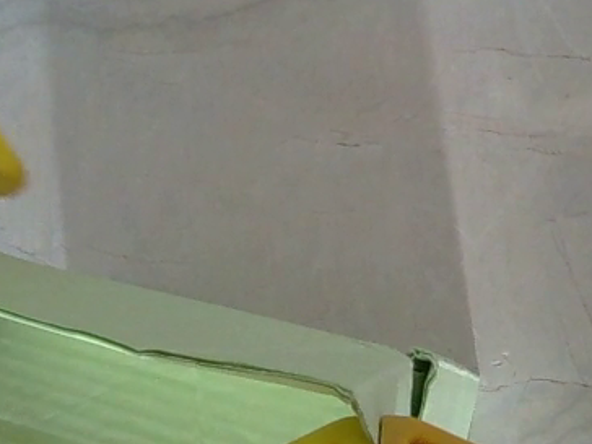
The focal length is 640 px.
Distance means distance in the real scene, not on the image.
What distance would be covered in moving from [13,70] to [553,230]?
258 millimetres

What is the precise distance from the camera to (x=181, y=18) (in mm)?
288

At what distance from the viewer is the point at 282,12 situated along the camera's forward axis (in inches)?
10.57

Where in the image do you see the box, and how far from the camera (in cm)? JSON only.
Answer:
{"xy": [100, 376], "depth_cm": 13.9}

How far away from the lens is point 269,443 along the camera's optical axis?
4.79 inches

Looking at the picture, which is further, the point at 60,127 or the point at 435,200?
the point at 60,127

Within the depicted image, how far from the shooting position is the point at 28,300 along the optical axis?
124mm

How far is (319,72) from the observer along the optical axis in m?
0.255

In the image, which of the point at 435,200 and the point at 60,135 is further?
the point at 60,135

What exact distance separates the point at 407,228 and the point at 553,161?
0.183 ft

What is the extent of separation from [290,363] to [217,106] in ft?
0.610

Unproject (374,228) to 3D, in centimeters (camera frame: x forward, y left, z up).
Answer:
(23.0, -2.9, -0.2)

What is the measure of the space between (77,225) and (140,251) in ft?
0.115

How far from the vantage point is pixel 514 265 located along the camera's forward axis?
208 millimetres

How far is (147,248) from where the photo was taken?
0.265m

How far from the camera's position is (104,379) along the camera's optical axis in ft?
0.454

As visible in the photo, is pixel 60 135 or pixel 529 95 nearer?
pixel 529 95

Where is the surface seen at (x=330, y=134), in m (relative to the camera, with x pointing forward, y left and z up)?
(0.246, -0.014, 0.034)
